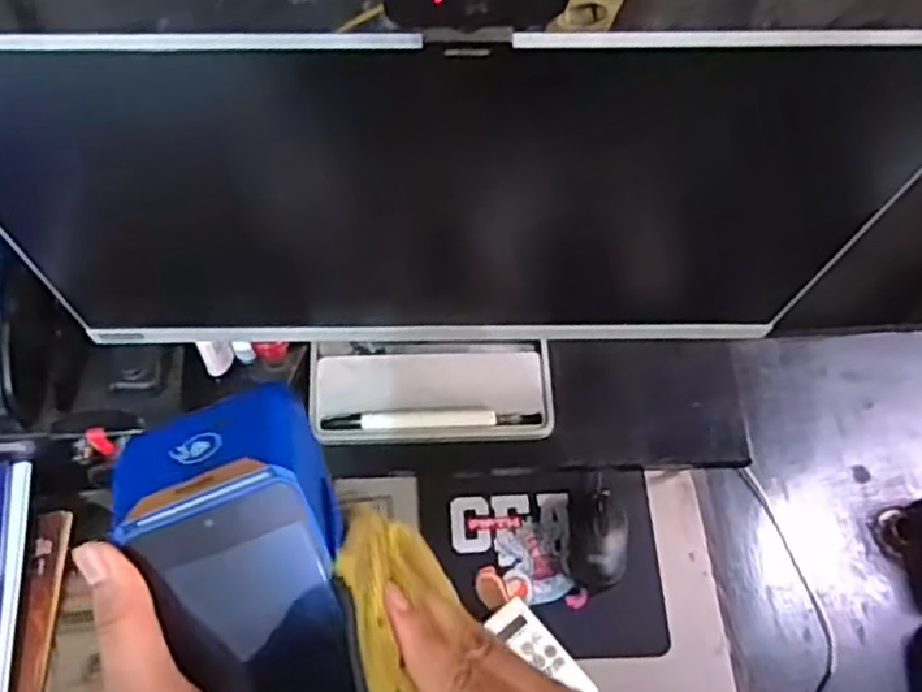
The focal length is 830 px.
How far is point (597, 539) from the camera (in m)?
0.805
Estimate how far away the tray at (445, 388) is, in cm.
75.5
